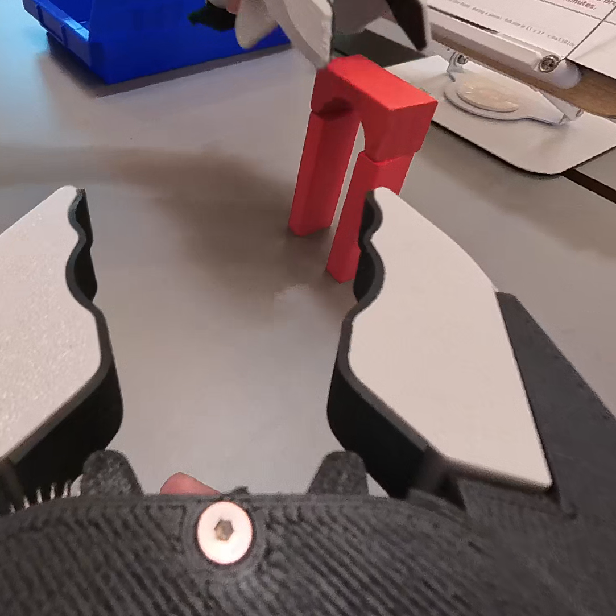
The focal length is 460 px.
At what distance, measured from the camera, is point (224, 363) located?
0.815 ft

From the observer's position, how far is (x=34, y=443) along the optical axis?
0.202 ft

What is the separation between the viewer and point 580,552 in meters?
0.066

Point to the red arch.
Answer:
(364, 140)

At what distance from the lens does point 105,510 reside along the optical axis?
54mm

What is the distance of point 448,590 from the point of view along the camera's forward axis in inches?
2.20

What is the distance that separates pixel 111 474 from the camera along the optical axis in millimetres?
60

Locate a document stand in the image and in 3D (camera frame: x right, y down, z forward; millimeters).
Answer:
(565, 81), at (169, -158, 323)

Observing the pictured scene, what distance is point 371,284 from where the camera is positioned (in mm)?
101

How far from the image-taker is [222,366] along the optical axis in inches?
9.75
